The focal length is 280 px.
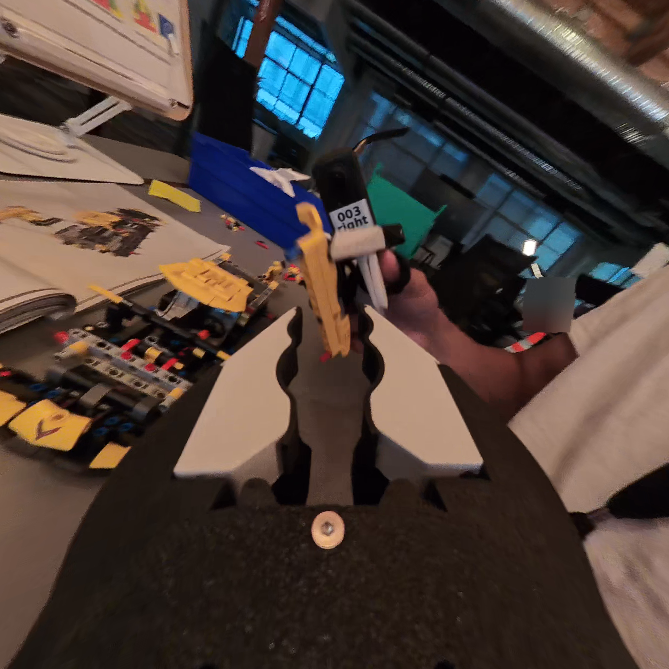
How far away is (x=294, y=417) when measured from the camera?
76 millimetres

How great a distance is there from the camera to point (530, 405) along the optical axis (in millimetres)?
308

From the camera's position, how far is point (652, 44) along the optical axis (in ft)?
8.131

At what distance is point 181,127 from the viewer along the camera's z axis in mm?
705

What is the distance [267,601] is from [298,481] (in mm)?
179

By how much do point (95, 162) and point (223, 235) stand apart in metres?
0.213

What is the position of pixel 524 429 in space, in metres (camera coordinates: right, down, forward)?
(0.203, 0.102, 0.300)

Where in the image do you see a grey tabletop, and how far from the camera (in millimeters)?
[43,514], 130 millimeters

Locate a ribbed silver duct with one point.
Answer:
(586,68)

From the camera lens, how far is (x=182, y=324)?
21.8 centimetres

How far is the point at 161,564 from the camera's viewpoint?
1.79 inches

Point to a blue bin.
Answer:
(231, 181)

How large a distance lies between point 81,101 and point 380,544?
13.909ft

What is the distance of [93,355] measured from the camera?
0.589 ft

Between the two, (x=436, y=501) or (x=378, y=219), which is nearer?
(x=436, y=501)

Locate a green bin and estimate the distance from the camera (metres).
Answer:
(398, 213), 1.413 metres

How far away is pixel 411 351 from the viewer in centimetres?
10.1

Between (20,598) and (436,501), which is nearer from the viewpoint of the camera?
(436,501)

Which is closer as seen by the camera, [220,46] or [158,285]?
[158,285]

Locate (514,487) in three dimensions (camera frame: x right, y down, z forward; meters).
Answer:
(0.038, 0.033, 0.060)

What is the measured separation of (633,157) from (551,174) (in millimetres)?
1222
